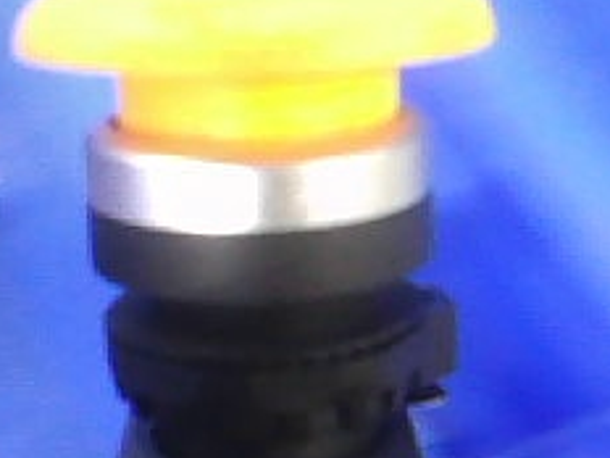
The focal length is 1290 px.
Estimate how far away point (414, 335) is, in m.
0.112
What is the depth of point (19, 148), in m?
0.248
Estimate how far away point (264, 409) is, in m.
0.107
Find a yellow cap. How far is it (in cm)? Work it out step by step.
Location: (245, 61)
Endpoints: (30, 61), (427, 61)
Size in the image = 427 - 30 = 397 px
True size ≈ 3.3 cm
Depth = focal length * true size / size in the image = 1290 * 3.3 / 397 = 10.7 cm
